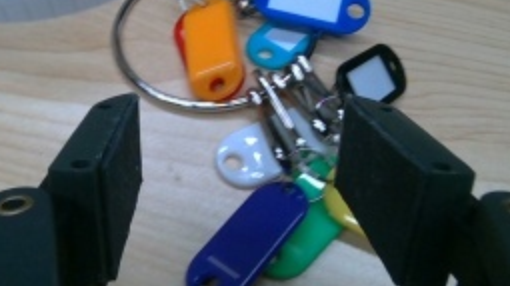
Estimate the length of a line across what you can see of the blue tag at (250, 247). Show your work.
Actual size ≈ 1.7 cm
Endpoints: (224, 224), (267, 262)
Apparent size = √((267 - 224)² + (262 - 224)²) = 57 px
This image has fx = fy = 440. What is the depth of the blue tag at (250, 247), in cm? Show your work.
Distance from the camera = focal length × actual size / apparent size = 440 × 1.7 / 57 = 13.1 cm
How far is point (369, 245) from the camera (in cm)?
13.8
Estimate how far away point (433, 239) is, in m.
0.071
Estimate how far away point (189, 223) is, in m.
0.142
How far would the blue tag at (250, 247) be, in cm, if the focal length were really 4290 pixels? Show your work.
Distance from the camera = focal length × actual size / apparent size = 4290 × 1.7 / 57 = 127.9 cm
